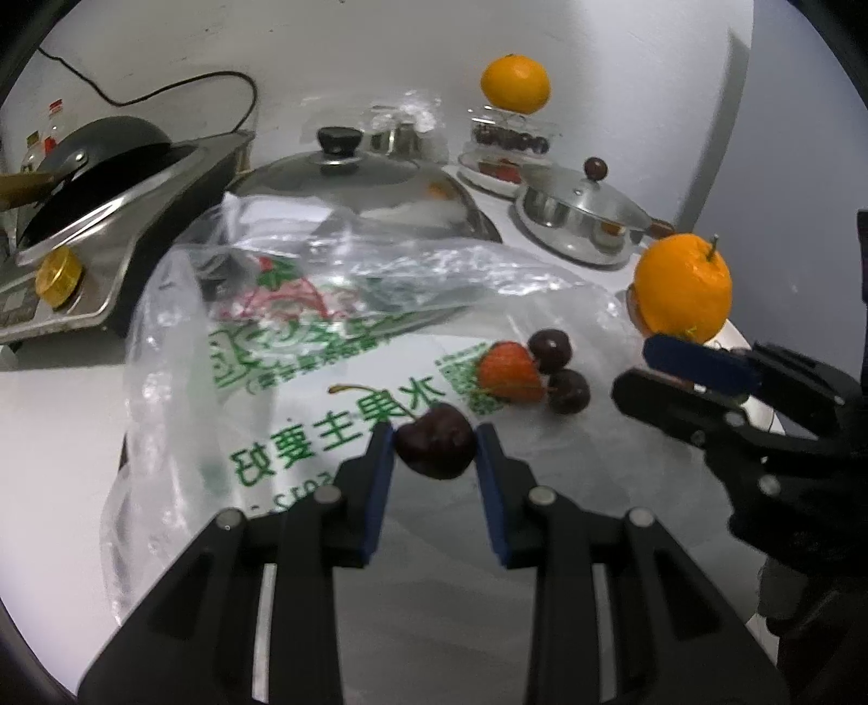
**Width across the strawberry at <508, 375>, please. I need it in inches. Tell me briefly.**
About 1.3 in, judging by the image.

**Out of the steel pot at <576, 216> and the strawberry at <508, 375>, which is closer in? Answer in a sentence.**
The strawberry sits closer.

